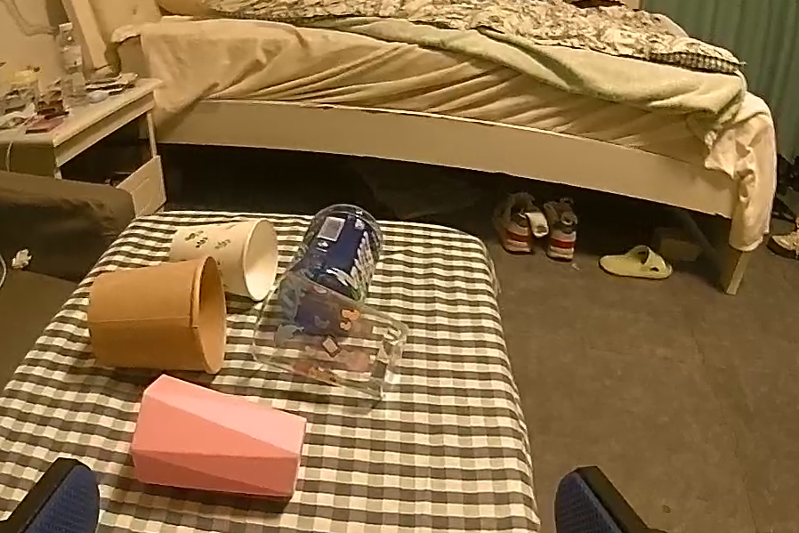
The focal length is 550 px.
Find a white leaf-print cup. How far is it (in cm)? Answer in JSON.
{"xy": [229, 249], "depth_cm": 44.9}
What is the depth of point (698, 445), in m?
0.944
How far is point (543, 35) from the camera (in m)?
1.238
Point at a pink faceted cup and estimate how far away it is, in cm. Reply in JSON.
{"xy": [220, 440], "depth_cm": 29.7}
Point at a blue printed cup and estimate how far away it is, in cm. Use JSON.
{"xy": [335, 249], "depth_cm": 43.6}
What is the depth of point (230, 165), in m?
1.840
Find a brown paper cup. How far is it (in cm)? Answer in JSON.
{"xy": [157, 316], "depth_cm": 36.2}
